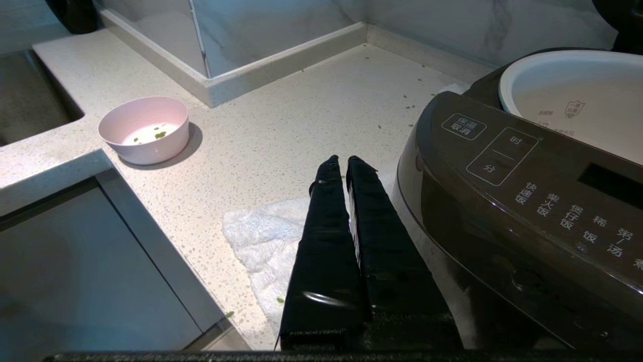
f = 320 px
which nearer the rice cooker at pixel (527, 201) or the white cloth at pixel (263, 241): rice cooker
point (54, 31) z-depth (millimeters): 759
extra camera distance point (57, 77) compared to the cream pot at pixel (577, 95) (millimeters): 268
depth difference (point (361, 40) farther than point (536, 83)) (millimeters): 404
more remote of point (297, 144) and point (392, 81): point (392, 81)
